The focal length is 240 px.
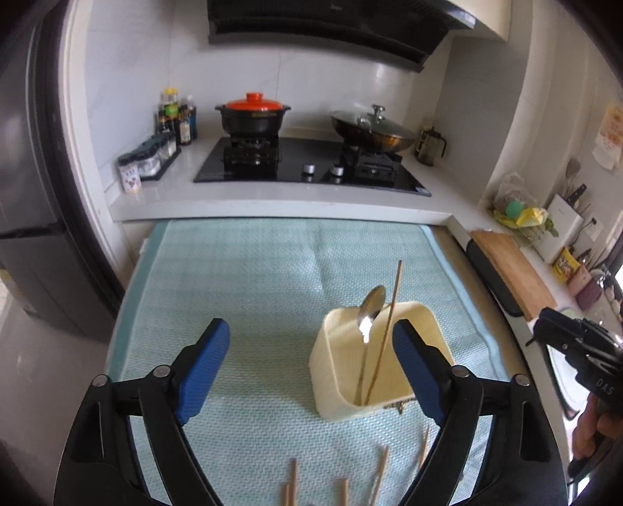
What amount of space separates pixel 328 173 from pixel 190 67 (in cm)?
77.2

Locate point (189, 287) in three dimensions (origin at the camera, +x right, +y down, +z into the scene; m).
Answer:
(-0.234, 0.059, 0.427)

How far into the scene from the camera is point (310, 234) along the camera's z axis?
581 millimetres

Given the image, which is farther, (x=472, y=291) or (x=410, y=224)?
(x=410, y=224)

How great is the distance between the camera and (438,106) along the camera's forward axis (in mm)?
906

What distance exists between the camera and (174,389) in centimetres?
6.4

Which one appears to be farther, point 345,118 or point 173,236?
point 345,118

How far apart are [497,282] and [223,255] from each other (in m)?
0.679

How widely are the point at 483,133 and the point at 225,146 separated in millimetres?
975

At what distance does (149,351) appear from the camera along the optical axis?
32.0 cm

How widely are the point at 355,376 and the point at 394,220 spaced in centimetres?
47.0

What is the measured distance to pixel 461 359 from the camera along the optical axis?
37.7 cm

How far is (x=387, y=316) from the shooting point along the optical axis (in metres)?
0.318

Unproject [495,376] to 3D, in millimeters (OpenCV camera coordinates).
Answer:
(397, 254, 350)

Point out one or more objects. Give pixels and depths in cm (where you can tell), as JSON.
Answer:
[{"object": "black hob", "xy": [307, 166], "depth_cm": 66.8}, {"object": "cream utensil holder", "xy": [387, 361], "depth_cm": 35.2}, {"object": "dark fridge", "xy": [35, 217]}, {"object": "red-lidded pot", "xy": [253, 115], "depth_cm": 61.5}, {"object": "lidded wok", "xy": [371, 130], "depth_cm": 63.9}, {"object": "teal mat", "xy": [264, 280], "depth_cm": 46.8}]

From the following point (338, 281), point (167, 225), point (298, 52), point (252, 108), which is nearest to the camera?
point (338, 281)

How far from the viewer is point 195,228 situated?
1.789 ft

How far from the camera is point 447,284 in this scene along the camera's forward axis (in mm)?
531
